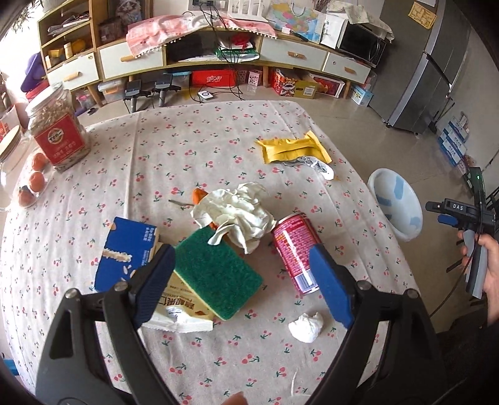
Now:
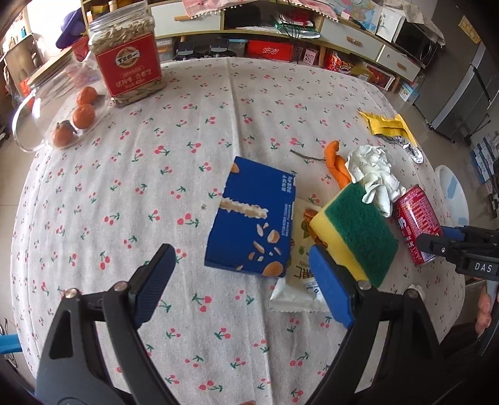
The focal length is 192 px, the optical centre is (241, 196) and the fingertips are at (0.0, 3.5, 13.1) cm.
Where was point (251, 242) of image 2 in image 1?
[119, 279]
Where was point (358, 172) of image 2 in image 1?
[206, 218]
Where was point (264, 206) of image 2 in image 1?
[130, 253]
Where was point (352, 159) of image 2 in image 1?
[201, 207]
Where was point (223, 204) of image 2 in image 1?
[104, 253]
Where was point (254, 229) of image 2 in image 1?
[122, 269]
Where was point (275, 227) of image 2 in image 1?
[136, 267]
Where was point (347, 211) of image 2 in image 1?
[187, 254]
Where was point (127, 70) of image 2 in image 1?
[58, 145]
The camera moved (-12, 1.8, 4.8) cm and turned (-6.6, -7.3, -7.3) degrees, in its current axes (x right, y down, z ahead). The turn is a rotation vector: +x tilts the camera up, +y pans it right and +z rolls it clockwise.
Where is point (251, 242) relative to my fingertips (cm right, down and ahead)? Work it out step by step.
Same point in image 1: (119, 279)
Lens distortion: too large to triangulate
Depth by eye ≈ 13.1 cm
Right of the camera ≈ 0.7 cm
Down from the camera ≈ 3.3 cm
Offset = (right, down, depth) - fingertips = (0.7, 3.3, 13.1) - (0.0, 3.5, 13.1) = (0.7, -0.2, 0.0) cm
Would the fingertips close on that exact spot? yes
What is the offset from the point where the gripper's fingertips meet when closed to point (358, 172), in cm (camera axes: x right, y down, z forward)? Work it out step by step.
Same point in image 1: (206, 218)
Lens distortion: too large to triangulate
Depth by eye ≈ 15.1 cm
Right of the camera ≈ 10.7 cm
Down from the camera ≈ -2.1 cm
Offset = (right, down, depth) - fingertips = (10.7, -2.1, 15.1) - (0.0, 3.5, 13.1) = (10.7, -5.6, 2.0) cm
Would the fingertips close on that exact spot? no
